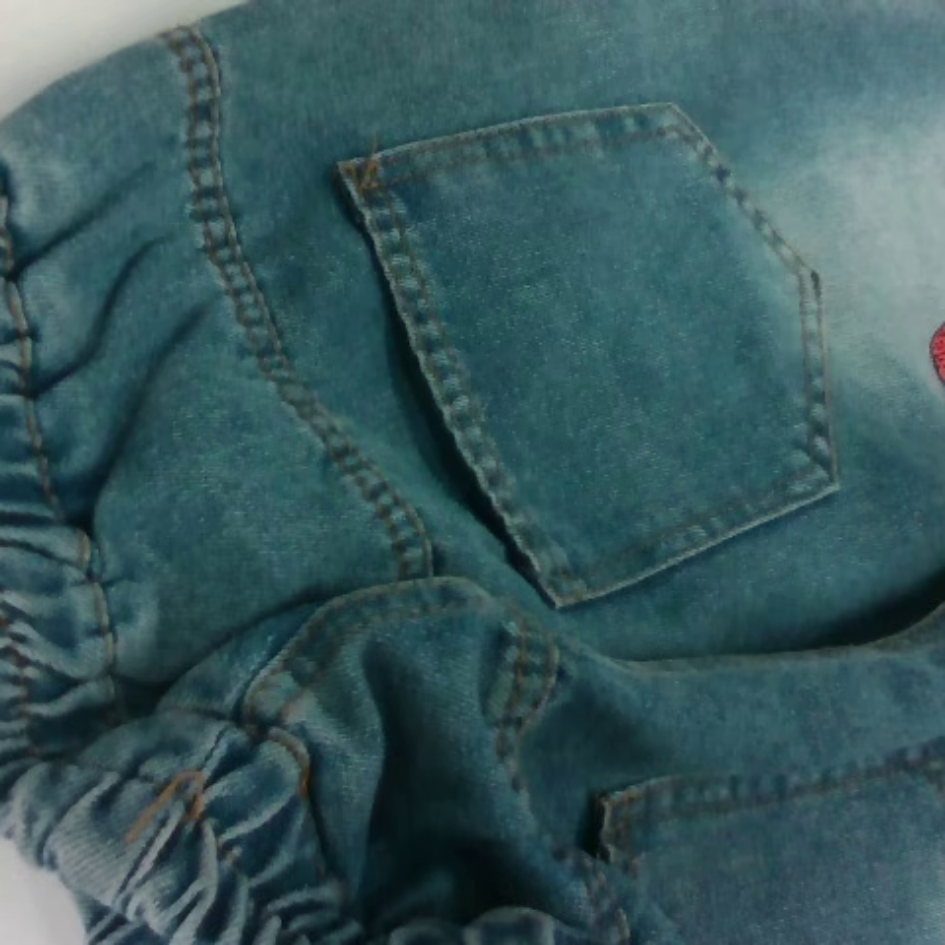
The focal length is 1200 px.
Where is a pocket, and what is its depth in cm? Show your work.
Location: (611, 315)
Opposite edges: (533, 119), (712, 543)
Size in pixels = sqrt((712 - 533)^2 + (543 - 119)^2) = 460 px
Real size ≈ 11.7 cm
Depth = focal length * real size / size in pixels = 1200 * 11.7 / 460 = 30.5 cm
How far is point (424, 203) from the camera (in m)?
0.29
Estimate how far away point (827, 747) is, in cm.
28.7
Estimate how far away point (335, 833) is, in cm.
22.2
